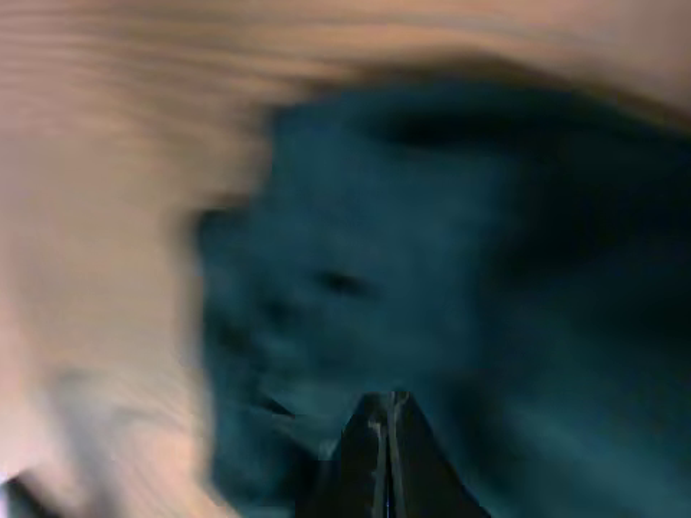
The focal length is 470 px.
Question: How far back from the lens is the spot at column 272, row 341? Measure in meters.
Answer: Depth: 0.231 meters.

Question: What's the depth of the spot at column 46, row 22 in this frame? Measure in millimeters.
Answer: Approximately 323 millimeters.

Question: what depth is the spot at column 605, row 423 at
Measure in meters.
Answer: 0.143 meters.

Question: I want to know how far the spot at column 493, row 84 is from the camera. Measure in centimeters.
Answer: Close to 15.0 centimeters.

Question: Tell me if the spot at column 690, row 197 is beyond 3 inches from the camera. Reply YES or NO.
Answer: YES

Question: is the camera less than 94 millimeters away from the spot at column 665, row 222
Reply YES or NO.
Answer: NO

